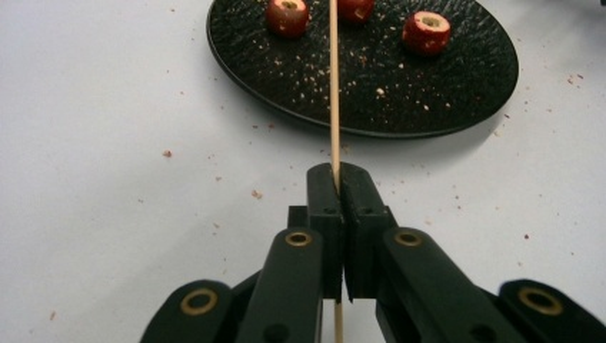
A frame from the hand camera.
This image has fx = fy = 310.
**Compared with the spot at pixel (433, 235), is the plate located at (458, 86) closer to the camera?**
no

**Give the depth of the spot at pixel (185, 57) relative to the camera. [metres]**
It's 0.212 m away.

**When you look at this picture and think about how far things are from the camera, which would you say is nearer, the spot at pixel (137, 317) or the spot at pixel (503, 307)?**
Going with the spot at pixel (503, 307).

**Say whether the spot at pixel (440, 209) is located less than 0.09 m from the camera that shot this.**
no

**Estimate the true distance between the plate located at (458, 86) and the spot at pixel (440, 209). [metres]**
That's roughly 0.087 m.

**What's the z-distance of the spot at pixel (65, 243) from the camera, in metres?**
The depth is 0.135 m.

